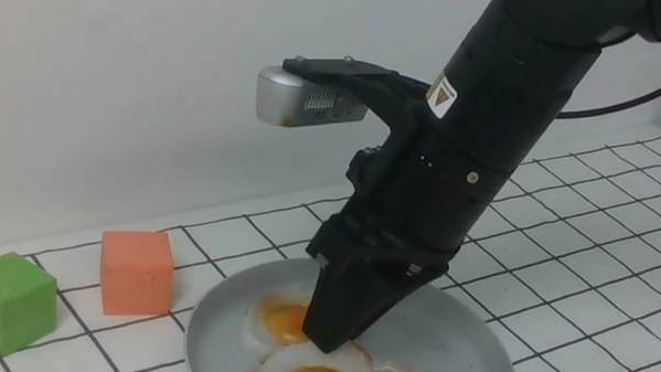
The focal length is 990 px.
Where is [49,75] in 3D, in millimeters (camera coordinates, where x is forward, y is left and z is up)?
(603, 163, 63)

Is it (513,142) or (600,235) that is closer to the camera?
(513,142)

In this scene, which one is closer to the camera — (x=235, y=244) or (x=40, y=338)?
(x=40, y=338)

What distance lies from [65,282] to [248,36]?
195mm

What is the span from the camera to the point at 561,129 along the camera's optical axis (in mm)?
1009

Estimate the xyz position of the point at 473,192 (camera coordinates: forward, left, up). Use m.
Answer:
(0.476, -0.069, -0.003)

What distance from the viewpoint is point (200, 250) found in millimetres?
687

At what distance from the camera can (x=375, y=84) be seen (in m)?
0.496

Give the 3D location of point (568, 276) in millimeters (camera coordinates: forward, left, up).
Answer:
(774, -188, -71)

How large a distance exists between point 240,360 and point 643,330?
31.8 cm

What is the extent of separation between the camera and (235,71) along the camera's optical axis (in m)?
0.675

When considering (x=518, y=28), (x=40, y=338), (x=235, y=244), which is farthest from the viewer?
(x=235, y=244)

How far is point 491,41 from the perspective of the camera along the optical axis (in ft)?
1.465

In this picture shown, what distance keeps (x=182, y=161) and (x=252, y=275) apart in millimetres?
106

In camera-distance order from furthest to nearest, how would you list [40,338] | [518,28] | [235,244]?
[235,244]
[40,338]
[518,28]

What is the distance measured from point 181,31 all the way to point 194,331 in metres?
0.190

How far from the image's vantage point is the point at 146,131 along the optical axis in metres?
0.658

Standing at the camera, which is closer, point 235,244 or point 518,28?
point 518,28

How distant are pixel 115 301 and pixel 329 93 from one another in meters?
0.192

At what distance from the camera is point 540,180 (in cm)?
93.4

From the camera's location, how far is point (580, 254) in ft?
2.669

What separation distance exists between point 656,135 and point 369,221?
640 mm

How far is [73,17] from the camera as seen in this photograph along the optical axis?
595 mm
